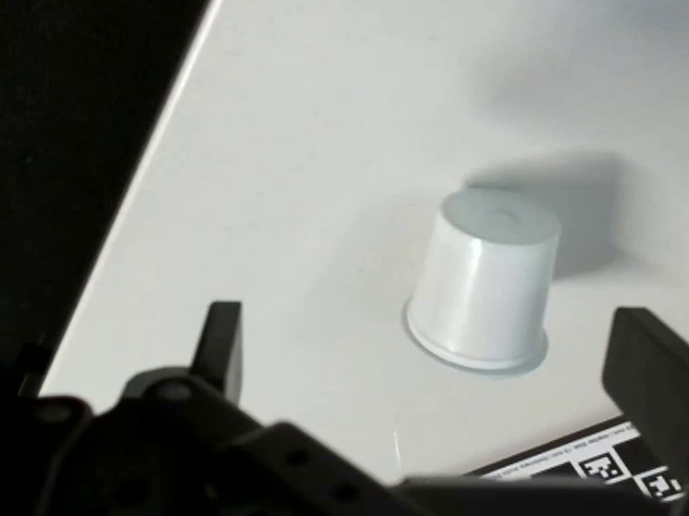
Could you estimate how far the point at (x=127, y=338) is from the camera? -> 27.5cm or so.
Range to the point at (x=571, y=301)? -> Around 27.1cm.
what's the real distance the point at (x=385, y=377) to the small plastic cup @ (x=482, y=298) -> They're about 10.2cm apart.
is the small plastic cup @ (x=482, y=298) more distant from the lens than the point at (x=34, y=43) -> no
Please tell me the depth of the point at (x=409, y=131) as seen from the camera. -> 21.6cm.
Next: depth of the point at (x=385, y=377) minus depth of the point at (x=417, y=44). -> Roughly 10.2cm farther from the camera.
What's the camera depth reading for the point at (x=18, y=278)? -> Somewhere near 143.7cm.
